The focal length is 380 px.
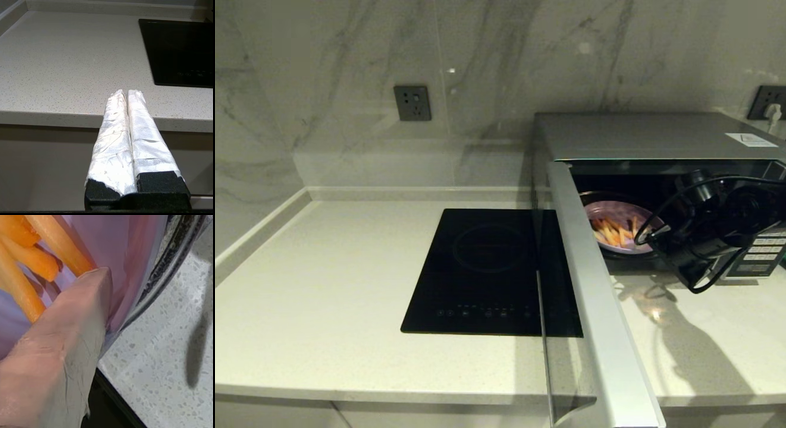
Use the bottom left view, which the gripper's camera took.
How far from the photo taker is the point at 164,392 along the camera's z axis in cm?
25.0

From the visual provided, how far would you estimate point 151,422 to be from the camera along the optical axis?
10.70 inches

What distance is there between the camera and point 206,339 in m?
0.208

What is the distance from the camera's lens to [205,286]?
0.197 metres

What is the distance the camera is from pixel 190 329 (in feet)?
0.705

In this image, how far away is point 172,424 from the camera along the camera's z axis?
0.256m

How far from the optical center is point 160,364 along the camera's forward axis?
24.4 centimetres

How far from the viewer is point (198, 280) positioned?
0.200 m

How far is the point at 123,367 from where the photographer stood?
0.270 m
